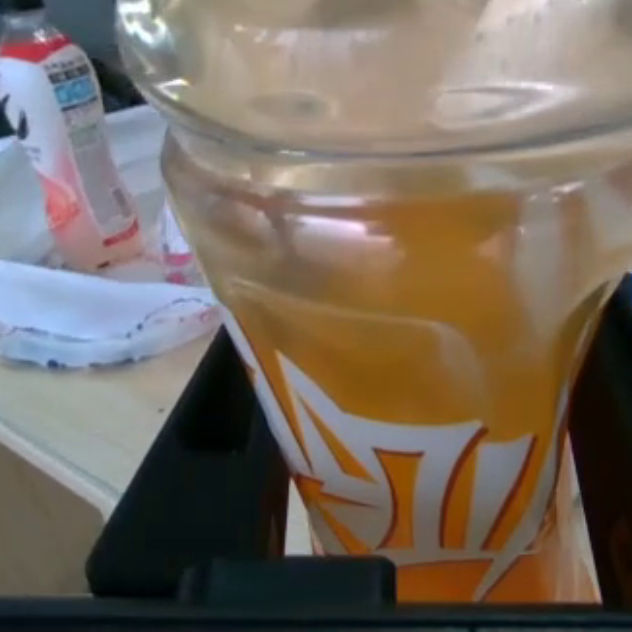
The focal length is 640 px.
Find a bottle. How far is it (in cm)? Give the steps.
Position in the image: (47, 90)
Opposite edges: (20, 138), (101, 107)
Apparent size = √((101 - 20)² + (138 - 107)²) = 87 px
Real size ≈ 6.1 cm
Depth = focal length × real size / apparent size = 640 × 6.1 / 87 = 44.9 cm
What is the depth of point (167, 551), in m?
0.069
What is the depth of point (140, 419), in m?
0.364
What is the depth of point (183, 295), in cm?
39.7
